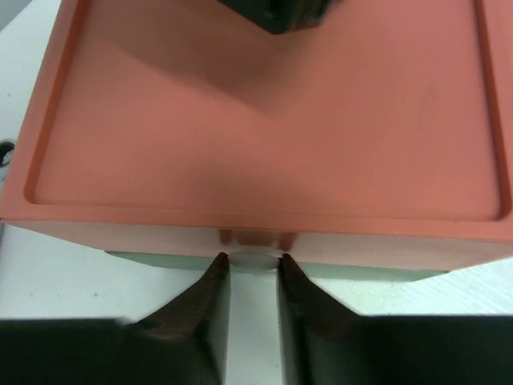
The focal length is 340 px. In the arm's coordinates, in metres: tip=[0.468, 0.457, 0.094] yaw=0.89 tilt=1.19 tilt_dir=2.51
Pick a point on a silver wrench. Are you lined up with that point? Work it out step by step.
Silver wrench: pixel (0, 154)
Spot straight below the gripper: (253, 260)
Offset right in the picture ≈ -0.242 m
Offset up in the picture ≈ 0.122 m
Picture right, in the arm's axes = (cos(yaw), sin(yaw)) = (cos(0.89), sin(0.89)) = (0.629, 0.777)
Picture up, in the arm's axes = (-sin(yaw), cos(yaw)) = (-0.777, 0.629)
Move = offset right × picture right + offset up × picture up = -0.242 × (0.629, 0.777) + 0.122 × (-0.777, 0.629) = (-0.247, -0.111) m
New position = tip + move = (0.468, 0.457) + (-0.247, -0.111) = (0.221, 0.346) m
Distance to move = √((-0.247)² + (-0.111)²) = 0.271 m
Lined up (within 0.02 m)? 0.271 ≥ 0.02, so no
